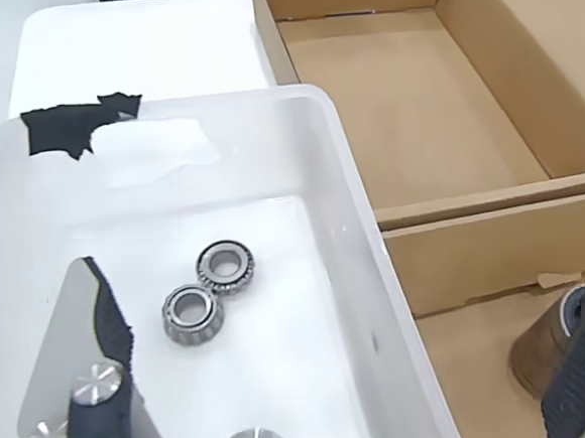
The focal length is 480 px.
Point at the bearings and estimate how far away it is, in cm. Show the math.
Position in the image: (192, 311)
Edges: (162, 315), (223, 315)
Size in the image = 223 - 162 = 61 px
Real size ≈ 3.7 cm
Distance = focal length × real size / size in the image = 480 × 3.7 / 61 = 29.1 cm
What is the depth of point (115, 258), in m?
0.334
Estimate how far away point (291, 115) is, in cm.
31.5
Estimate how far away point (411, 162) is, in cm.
39.9
